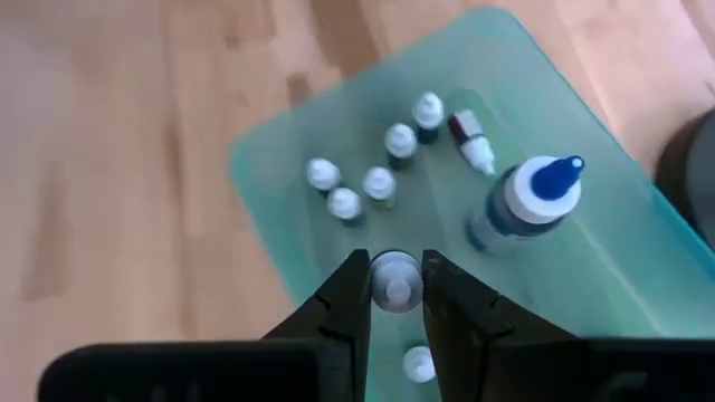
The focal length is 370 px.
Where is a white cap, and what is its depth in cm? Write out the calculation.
Pixel: (400, 139)
Edge pixels: (401, 123), (401, 158)
Span in the image = 158 - 123 = 35 px
Actual span ≈ 2.2 cm
Depth = focal length × actual span / span in the image = 370 × 2.2 / 35 = 23.3 cm
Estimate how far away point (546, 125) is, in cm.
25.7
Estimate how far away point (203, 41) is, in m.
0.306
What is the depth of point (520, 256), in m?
0.236
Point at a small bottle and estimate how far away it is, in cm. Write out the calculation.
Pixel: (465, 127)
Edge pixels: (457, 112), (489, 176)
Span in the image = √((489 - 457)² + (176 - 112)²) = 72 px
Actual span ≈ 4.8 cm
Depth = focal length × actual span / span in the image = 370 × 4.8 / 72 = 24.7 cm
